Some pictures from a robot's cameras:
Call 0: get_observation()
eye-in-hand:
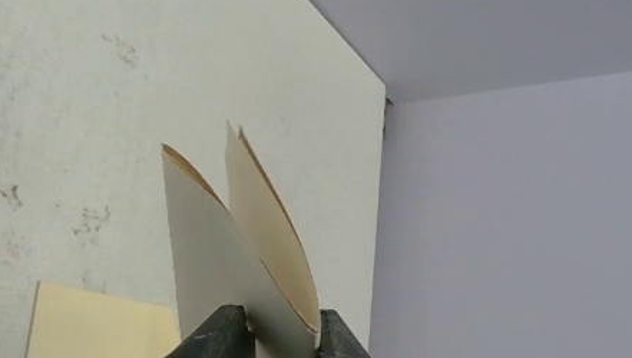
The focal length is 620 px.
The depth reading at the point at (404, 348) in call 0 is 90 cm.
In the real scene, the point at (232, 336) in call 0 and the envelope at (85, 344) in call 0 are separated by 37 cm, point to point.
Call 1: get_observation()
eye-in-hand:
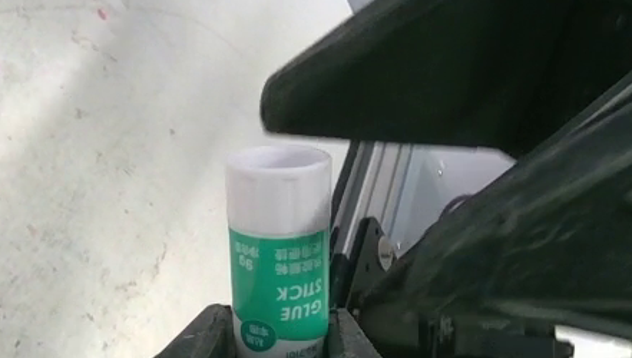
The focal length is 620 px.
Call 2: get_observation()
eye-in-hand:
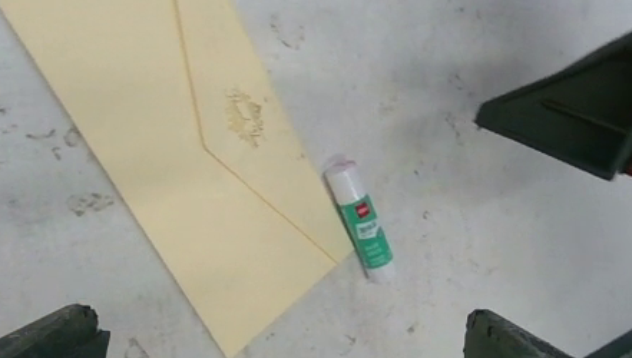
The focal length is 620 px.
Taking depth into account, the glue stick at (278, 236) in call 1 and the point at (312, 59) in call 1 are 5 cm apart.
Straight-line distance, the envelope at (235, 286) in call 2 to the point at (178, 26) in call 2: 14 cm.
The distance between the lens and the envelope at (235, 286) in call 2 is 35 cm.
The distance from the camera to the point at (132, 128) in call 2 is 31 cm.
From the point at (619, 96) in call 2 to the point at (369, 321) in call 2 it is 20 cm.
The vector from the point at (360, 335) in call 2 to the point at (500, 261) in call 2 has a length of 16 cm.
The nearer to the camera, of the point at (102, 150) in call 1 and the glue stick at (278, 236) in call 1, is the glue stick at (278, 236) in call 1.
